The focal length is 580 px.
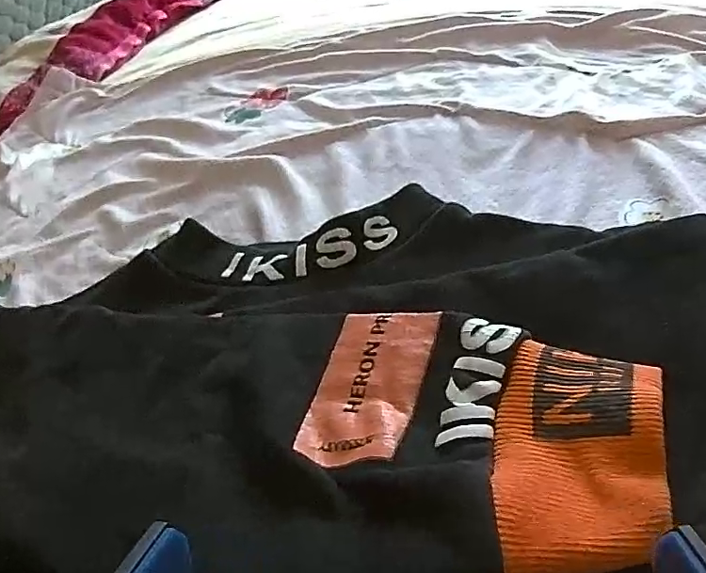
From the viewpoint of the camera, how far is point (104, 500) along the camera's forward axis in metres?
0.182

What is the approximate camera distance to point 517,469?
0.155 meters

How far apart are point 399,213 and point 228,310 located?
0.099 metres

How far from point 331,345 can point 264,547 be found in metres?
0.089

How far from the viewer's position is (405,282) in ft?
0.841

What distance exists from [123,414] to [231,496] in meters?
0.070

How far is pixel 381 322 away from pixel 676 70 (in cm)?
36.1

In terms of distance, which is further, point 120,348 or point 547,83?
point 547,83

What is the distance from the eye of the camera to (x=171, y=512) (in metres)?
0.174

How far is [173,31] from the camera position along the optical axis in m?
1.018

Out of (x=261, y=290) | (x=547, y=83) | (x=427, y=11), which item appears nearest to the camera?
(x=261, y=290)

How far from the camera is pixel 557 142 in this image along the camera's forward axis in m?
0.343

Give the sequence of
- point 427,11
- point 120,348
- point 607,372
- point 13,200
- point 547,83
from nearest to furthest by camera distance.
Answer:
point 607,372, point 120,348, point 547,83, point 13,200, point 427,11

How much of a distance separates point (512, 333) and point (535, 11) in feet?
1.672

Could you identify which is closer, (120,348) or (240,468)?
(240,468)

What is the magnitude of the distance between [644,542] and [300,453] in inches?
4.44

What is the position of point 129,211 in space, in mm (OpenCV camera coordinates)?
(-168, -60, 409)

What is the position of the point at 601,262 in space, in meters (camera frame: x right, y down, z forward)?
(0.101, -0.012, 0.222)

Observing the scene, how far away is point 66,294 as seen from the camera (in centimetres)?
35.1

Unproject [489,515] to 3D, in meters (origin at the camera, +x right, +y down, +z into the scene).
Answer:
(0.035, 0.059, 0.139)

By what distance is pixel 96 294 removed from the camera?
1.019ft

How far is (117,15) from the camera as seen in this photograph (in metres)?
0.965

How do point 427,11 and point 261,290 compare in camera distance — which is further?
point 427,11
